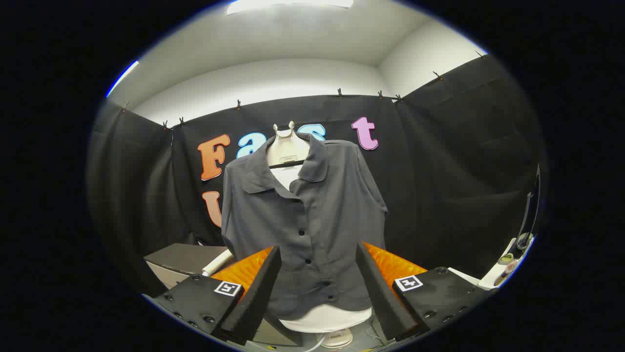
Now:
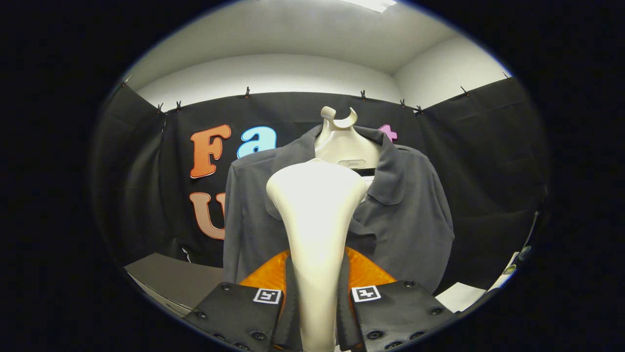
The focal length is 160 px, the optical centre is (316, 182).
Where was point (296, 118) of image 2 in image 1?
[281, 122]
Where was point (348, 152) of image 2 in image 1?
[287, 151]
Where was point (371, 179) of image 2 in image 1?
[301, 166]
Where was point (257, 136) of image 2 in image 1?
[250, 141]
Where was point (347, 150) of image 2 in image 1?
[286, 150]
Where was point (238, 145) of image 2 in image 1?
[236, 150]
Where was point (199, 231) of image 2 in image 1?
[212, 223]
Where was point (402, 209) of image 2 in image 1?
[327, 185]
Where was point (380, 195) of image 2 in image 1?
[305, 175]
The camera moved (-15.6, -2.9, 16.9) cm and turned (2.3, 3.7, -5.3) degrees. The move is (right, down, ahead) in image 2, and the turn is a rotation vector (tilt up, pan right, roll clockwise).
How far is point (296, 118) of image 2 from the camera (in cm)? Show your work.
In image 1: (281, 122)
Lens distortion: too large to triangulate
Depth by eye ≈ 92.4 cm
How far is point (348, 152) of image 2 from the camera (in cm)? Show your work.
In image 1: (287, 151)
Lens distortion: small
With the camera's turn undone = (287, 151) rotated by (-2.3, -3.7, 5.3) degrees = (279, 154)
Parallax in x = 279 - 348 = -69 px
Pixels from centre = 279 - 316 = -37 px
Depth = (focal length × move right - pixels from centre × move ahead) / parallax = (160 × (-15.6) - (-37) × 16.9) / (-69) = (-2496 - (-625.3)) / (-69) = -1870.7 / (-69) = 27.1 cm
